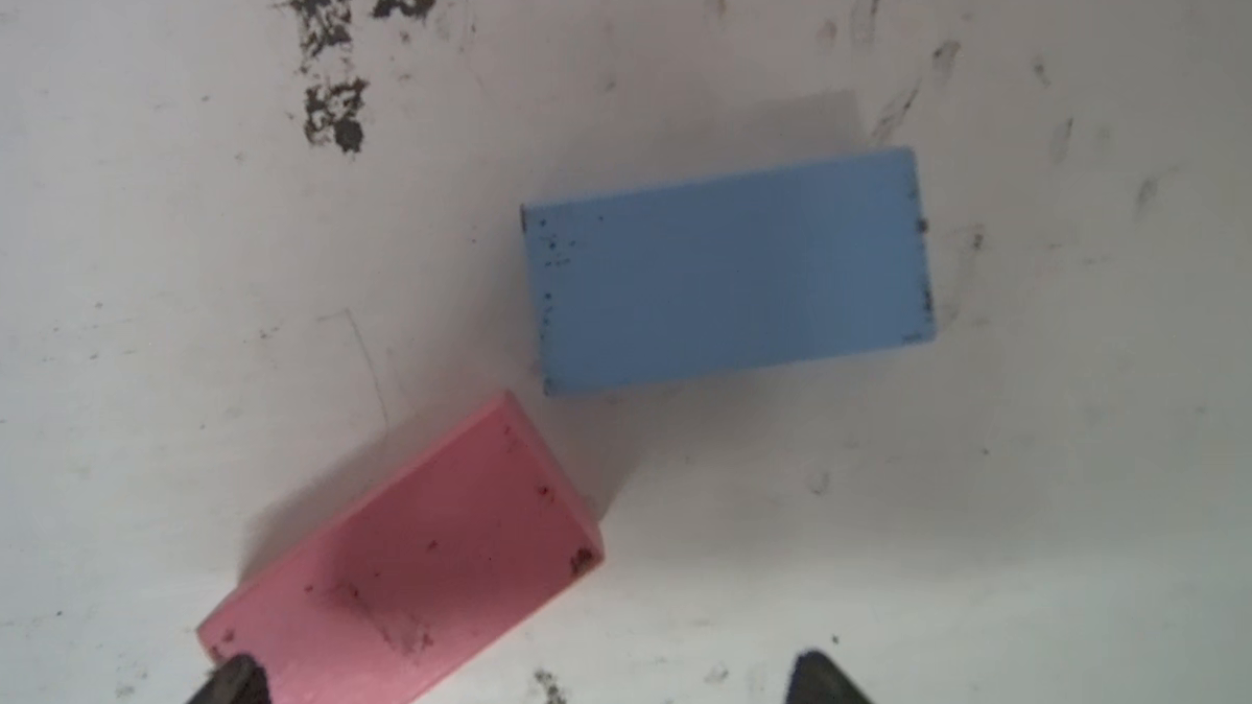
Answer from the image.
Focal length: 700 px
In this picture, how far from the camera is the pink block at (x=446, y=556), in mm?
110 mm
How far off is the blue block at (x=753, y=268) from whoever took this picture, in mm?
108 mm
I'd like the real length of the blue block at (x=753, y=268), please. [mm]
59 mm
